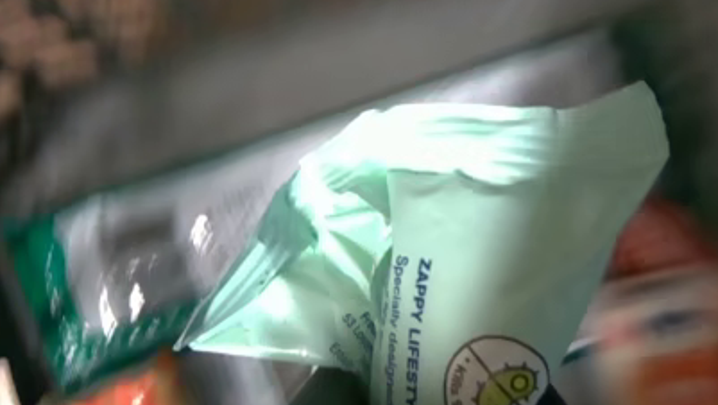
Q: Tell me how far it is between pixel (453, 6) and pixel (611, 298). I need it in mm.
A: 146 millimeters.
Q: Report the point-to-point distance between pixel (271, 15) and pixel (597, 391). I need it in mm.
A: 207 millimeters.
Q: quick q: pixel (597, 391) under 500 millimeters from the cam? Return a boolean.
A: True
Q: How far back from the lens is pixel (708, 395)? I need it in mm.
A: 234 millimeters.
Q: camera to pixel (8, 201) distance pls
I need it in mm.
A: 253 millimeters.
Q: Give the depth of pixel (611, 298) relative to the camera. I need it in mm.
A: 238 millimeters.
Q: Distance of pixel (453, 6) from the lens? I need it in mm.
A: 258 millimeters.
